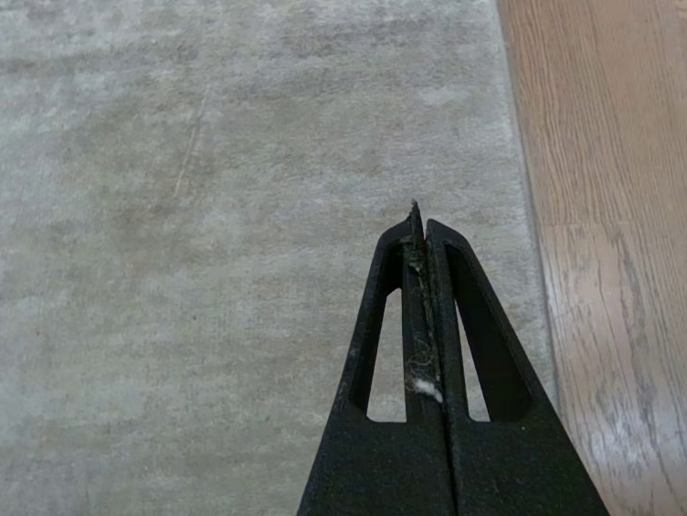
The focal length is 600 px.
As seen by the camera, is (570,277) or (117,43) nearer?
(570,277)

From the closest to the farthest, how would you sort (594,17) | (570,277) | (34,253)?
1. (570,277)
2. (34,253)
3. (594,17)

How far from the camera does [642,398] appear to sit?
0.675 metres

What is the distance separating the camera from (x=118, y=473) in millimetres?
693

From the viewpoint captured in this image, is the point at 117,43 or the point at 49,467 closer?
the point at 49,467

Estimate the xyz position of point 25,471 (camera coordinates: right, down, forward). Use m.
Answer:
(-0.375, 0.252, 0.706)

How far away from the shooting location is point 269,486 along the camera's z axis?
673 mm

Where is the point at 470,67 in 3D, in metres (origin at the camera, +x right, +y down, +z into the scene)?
(0.184, -0.276, 0.860)

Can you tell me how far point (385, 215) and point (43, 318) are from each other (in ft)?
1.496

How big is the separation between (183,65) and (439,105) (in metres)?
0.387

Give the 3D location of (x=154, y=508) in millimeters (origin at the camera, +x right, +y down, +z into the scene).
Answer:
(-215, 285, 675)

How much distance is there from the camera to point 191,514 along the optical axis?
670 mm

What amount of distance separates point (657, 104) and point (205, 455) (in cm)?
76.3

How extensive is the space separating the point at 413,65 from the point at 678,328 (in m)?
0.507

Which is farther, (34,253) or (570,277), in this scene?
(34,253)

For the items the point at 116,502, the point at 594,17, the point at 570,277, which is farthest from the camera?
the point at 594,17

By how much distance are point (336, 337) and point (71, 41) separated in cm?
62.8

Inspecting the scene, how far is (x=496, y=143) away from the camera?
2.655 ft

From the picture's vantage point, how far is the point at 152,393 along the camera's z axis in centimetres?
72.3

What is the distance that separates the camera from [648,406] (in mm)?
672

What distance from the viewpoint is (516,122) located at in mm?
819

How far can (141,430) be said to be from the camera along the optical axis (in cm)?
70.8

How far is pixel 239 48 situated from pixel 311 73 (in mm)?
122
